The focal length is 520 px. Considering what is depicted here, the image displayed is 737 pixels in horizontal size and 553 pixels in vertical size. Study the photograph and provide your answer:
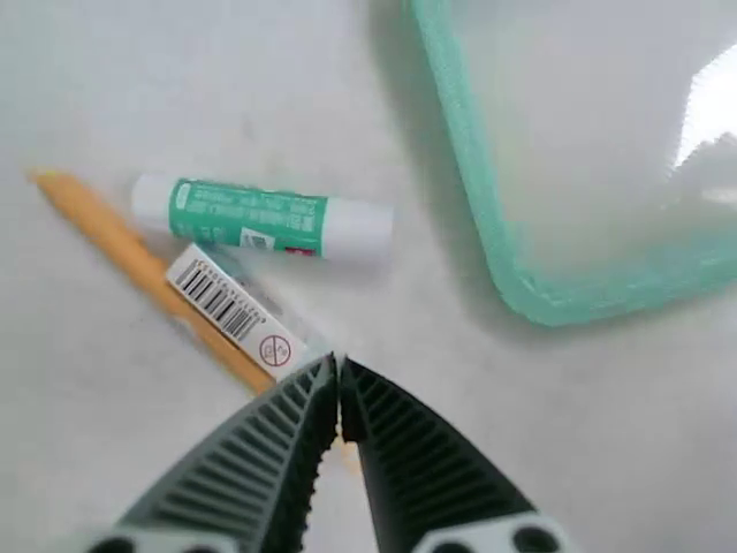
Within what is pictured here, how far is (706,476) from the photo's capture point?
0.174m

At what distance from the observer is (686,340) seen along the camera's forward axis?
165 millimetres

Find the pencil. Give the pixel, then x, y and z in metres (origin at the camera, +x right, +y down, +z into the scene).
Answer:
[151, 282], at (-0.063, 0.003, 0.160)

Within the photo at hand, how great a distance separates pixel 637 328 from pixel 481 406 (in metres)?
0.054

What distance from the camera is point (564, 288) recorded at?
0.164 meters

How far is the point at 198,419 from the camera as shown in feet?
0.576

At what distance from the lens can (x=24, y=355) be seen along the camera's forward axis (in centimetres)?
17.3

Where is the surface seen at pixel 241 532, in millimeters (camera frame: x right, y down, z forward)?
(-18, 39, 79)

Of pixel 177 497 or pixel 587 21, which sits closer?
pixel 177 497

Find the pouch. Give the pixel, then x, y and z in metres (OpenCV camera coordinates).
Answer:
[541,302], at (0.057, 0.010, 0.163)

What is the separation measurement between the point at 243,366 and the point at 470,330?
72 mm

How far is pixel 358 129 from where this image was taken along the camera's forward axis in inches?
6.12

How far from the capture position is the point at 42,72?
0.155 meters

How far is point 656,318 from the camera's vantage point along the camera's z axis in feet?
0.538

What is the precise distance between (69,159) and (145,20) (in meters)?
0.047

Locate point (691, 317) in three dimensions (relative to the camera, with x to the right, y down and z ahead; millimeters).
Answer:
(104, 14, 163)

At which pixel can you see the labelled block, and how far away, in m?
[236, 315], 0.155 m

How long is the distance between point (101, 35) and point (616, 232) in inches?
6.45

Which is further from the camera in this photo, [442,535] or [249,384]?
[249,384]
